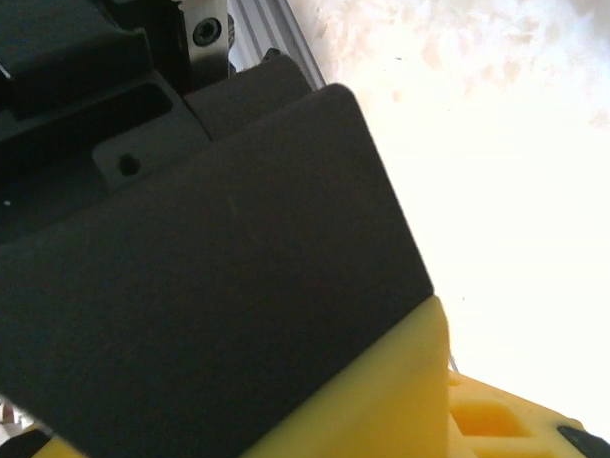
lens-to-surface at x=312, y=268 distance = 5.1cm
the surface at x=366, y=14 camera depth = 34.7cm
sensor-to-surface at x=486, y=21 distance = 25.9cm
